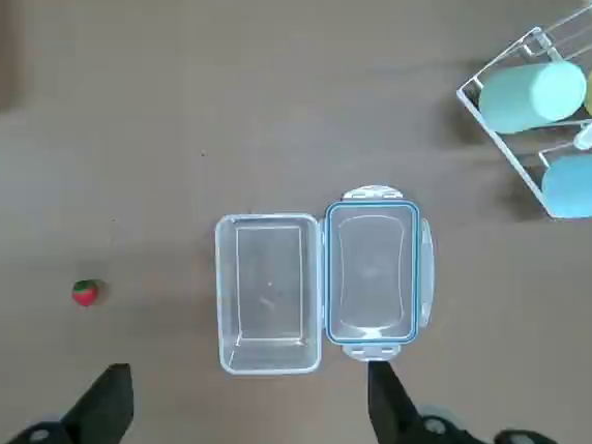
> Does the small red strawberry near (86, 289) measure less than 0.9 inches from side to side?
nope
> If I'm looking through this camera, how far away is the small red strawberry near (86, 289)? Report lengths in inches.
approx. 22 inches
